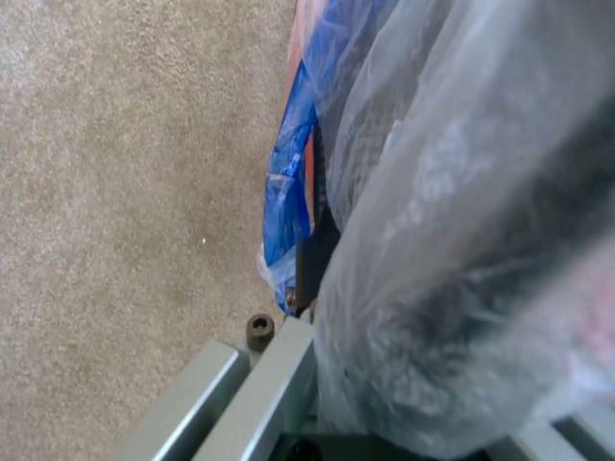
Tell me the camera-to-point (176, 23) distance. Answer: Looks like 0.294m.
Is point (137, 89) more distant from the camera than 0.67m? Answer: No
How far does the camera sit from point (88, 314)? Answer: Close to 0.286m.
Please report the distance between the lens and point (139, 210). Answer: Around 0.293m.
